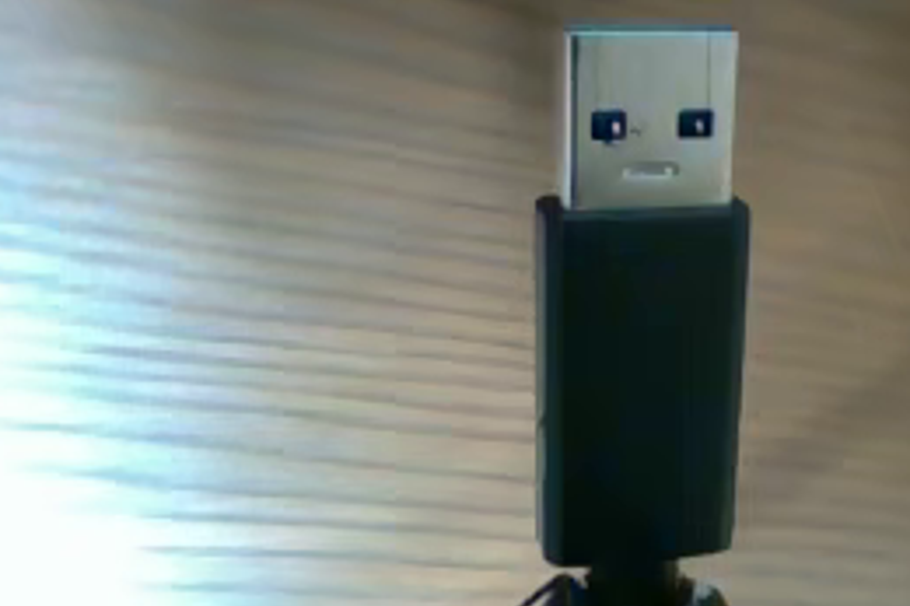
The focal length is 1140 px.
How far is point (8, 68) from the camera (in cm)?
13.2
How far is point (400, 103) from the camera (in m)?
0.152
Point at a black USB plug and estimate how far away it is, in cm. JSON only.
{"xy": [645, 225], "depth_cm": 9.0}
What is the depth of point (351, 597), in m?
0.171
